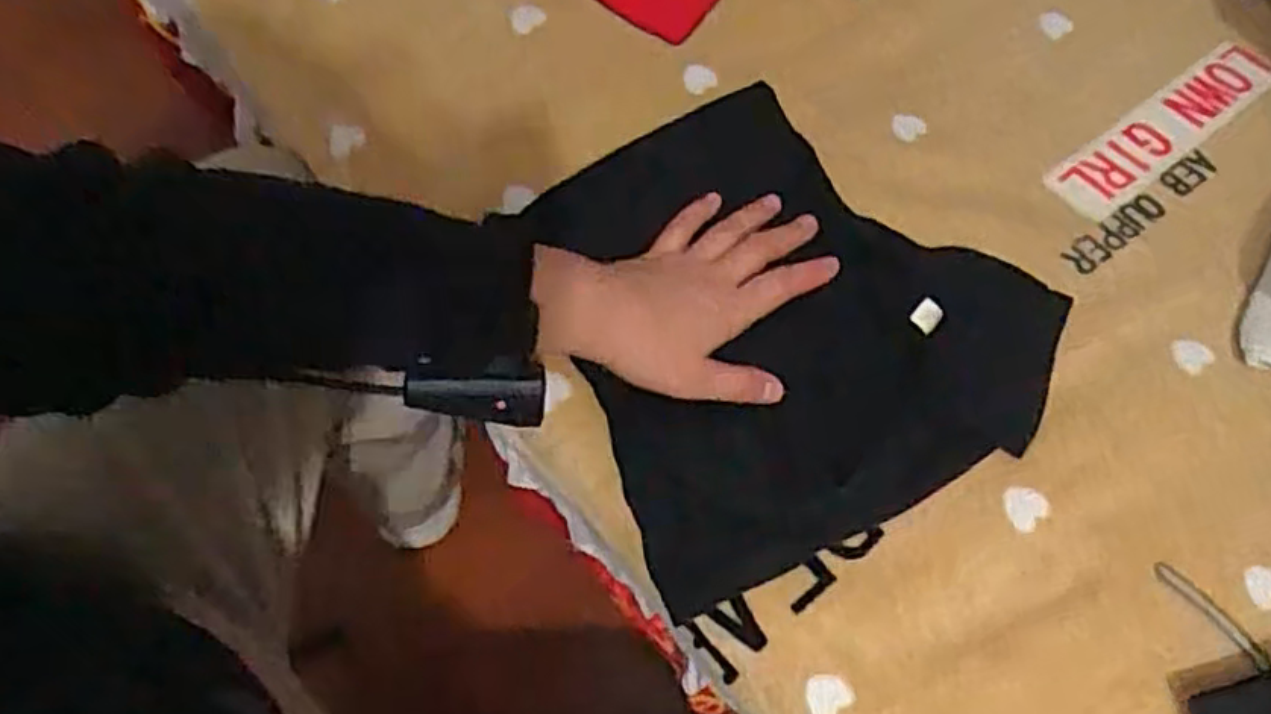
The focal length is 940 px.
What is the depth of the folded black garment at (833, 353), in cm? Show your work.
Edges: (619, 479), (1068, 298)
Real size ~ 27.5 cm
Size in pixels = sqrt((1068 - 619)**2 + (479 - 298)**2) = 484 px
Depth = focal length * real size / size in pixels = 940 * 27.5 / 484 = 53.4 cm
